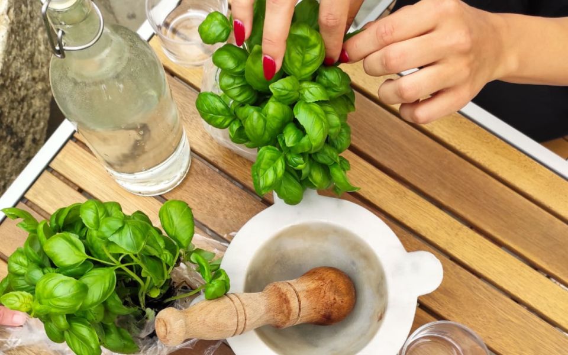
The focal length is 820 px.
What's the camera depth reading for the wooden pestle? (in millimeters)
In this image, the depth of the wooden pestle is roughly 689 millimetres.

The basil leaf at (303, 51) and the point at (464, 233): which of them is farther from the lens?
Comparing how far the basil leaf at (303, 51) and the point at (464, 233) are from the camera, the farther is the point at (464, 233).

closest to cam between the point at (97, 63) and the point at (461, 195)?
Between the point at (461, 195) and the point at (97, 63), the nearer to the camera turns out to be the point at (97, 63).

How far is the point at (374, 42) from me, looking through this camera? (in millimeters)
The z-distance from the camera to the point at (374, 42) is 721 millimetres.

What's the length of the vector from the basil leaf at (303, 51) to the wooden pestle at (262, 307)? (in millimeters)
The real-world distance between the basil leaf at (303, 51) and the wooden pestle at (262, 307) is approximately 216 millimetres.

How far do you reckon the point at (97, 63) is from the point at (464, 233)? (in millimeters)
Measured in 3D, the distance from the point at (97, 63) to the point at (464, 233) is 407 millimetres.

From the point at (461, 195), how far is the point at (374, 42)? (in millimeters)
The straight-line distance between the point at (461, 195) and the point at (374, 42) is 221 millimetres.

